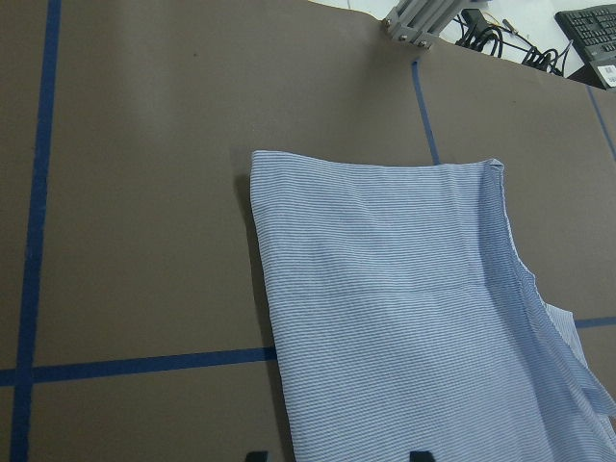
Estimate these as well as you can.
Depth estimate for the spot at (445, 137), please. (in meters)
The depth is 0.547 meters.
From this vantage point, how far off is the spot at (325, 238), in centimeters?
Close to 41.1 centimeters.
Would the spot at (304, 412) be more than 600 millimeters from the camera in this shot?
no
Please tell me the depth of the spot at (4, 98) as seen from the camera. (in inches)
Close to 13.2 inches.
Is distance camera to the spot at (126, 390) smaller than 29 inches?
yes
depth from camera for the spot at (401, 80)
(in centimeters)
55.0 centimeters, roughly.
